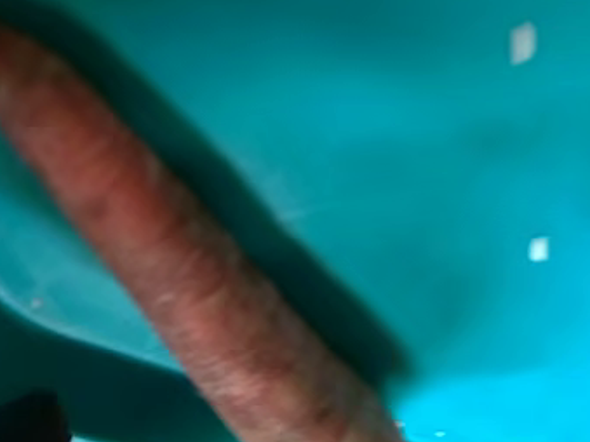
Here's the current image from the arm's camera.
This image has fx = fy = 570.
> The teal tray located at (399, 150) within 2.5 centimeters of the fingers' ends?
No
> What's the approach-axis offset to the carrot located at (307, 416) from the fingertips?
0.4 inches or so.
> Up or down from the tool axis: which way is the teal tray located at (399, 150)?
Go up.
